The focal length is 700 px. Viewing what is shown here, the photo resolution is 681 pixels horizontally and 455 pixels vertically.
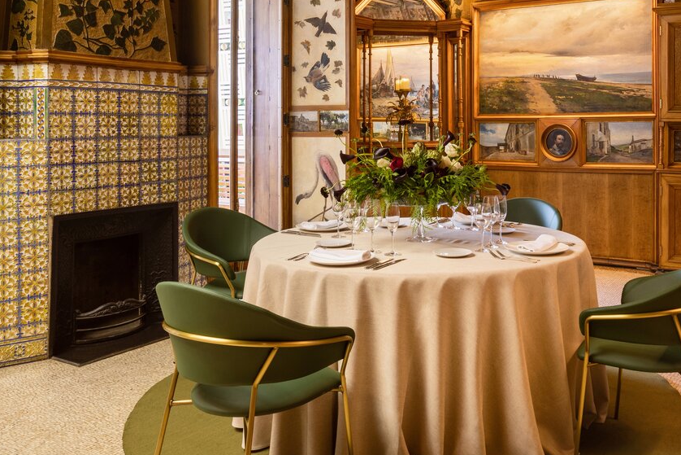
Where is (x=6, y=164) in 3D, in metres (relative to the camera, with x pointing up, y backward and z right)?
(0.38, -4.31, -1.92)

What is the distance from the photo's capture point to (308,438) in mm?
2906

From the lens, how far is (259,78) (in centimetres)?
670

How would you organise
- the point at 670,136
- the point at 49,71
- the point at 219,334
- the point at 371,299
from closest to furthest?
the point at 219,334
the point at 371,299
the point at 49,71
the point at 670,136

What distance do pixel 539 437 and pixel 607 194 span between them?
456cm

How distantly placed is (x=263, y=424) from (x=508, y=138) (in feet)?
16.6

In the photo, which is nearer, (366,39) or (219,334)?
(219,334)

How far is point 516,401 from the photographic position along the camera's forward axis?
272cm

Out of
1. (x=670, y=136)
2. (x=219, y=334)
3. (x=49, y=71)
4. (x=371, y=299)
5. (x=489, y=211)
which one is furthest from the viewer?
(x=670, y=136)

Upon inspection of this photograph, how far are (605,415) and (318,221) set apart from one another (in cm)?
178

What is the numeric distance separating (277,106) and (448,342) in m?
4.42

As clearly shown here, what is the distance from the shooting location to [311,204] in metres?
6.66

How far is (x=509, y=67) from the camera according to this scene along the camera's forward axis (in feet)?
23.7

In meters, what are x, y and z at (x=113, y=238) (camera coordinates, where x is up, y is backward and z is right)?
(-0.06, -5.01, -1.52)

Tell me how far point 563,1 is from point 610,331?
5026 millimetres

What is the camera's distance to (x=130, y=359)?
4560 mm

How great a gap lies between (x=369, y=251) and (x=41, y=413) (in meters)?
1.90

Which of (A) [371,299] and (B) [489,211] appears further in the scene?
(B) [489,211]

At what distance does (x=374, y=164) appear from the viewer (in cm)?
328

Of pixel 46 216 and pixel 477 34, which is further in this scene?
pixel 477 34

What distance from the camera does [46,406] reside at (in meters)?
3.81

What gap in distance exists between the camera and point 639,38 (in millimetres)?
6434

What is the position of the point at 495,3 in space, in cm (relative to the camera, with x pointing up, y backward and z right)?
(238, -713, 165)
